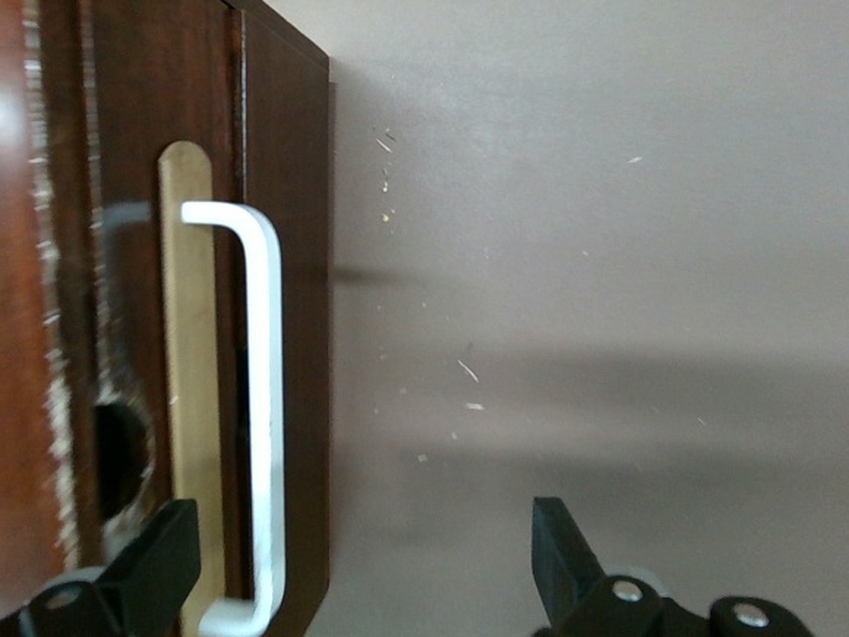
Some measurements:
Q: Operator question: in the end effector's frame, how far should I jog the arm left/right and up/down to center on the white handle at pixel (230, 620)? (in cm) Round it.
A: Left 6 cm, then down 6 cm.
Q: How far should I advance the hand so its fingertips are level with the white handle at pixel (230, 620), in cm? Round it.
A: Approximately 5 cm.
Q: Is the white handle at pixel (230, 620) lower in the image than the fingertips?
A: Yes.
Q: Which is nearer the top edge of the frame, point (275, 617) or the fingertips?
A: The fingertips.
